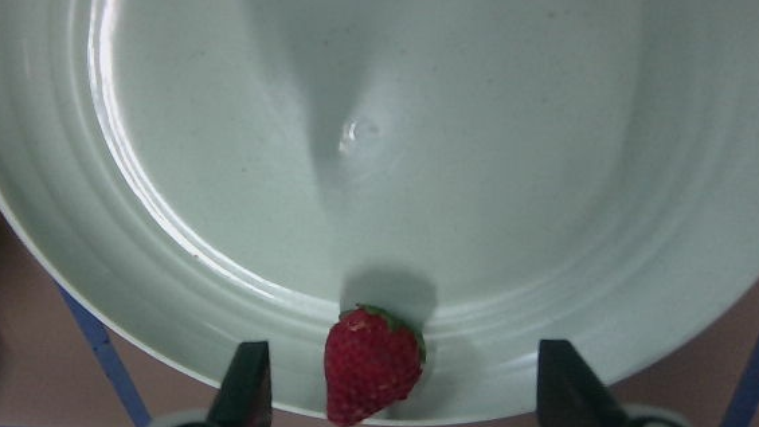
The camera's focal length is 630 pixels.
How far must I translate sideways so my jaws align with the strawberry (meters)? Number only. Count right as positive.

-0.008

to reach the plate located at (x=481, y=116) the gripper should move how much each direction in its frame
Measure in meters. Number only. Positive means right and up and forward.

(0.019, 0.062, 0.010)

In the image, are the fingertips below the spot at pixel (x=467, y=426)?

no

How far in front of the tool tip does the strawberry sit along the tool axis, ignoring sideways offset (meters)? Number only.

0.026

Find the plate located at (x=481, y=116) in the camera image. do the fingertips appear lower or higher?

lower

